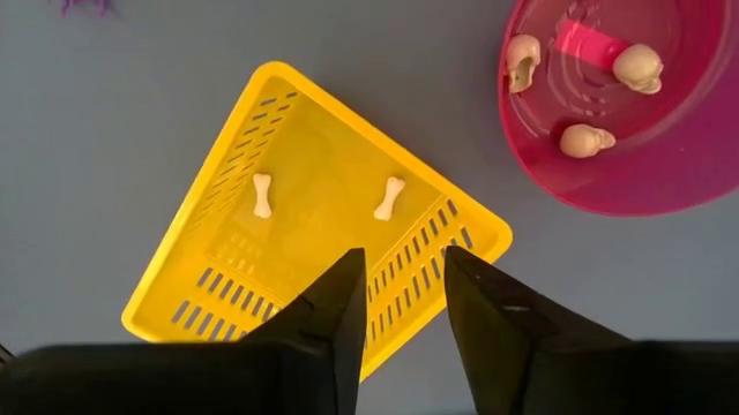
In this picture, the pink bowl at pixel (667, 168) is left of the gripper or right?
right
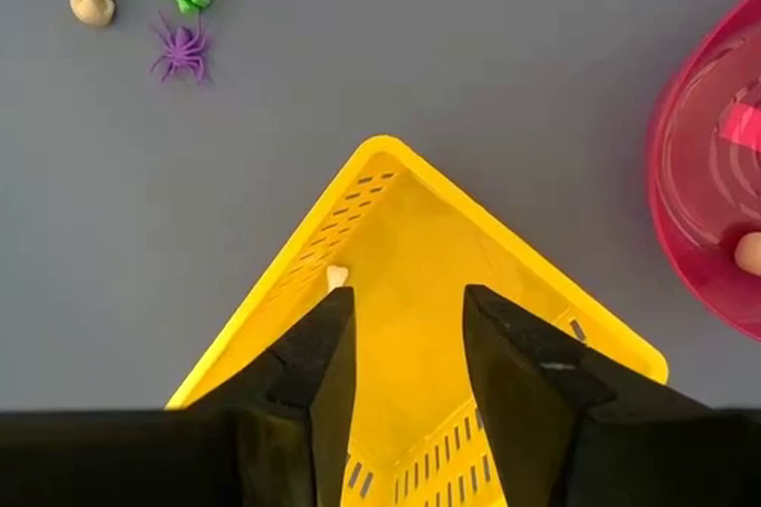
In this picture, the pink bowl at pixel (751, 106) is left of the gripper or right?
right
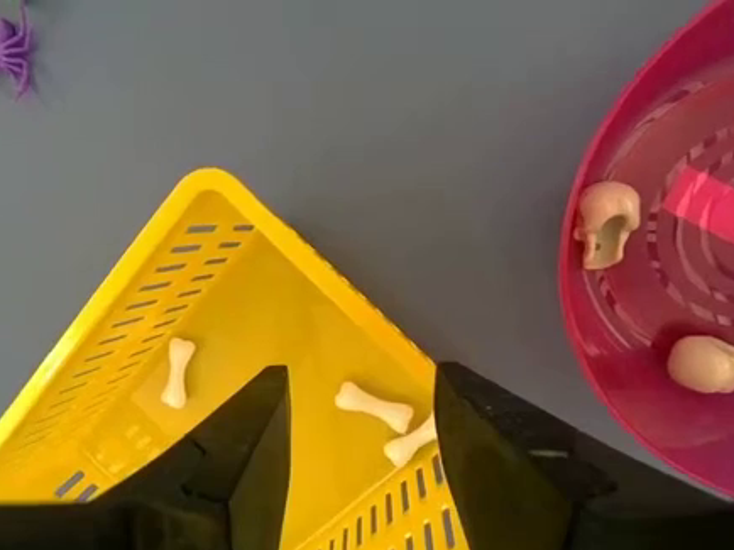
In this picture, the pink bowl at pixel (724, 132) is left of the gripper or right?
right
